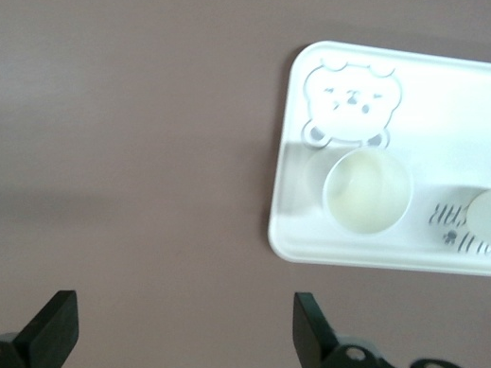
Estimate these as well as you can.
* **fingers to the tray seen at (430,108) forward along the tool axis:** 21.7 centimeters
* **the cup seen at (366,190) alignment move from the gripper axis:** Right by 17.1 centimeters, up by 2.6 centimeters
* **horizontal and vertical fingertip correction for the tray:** Right by 23.6 centimeters, up by 11.0 centimeters
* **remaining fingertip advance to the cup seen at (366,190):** 21.0 centimeters
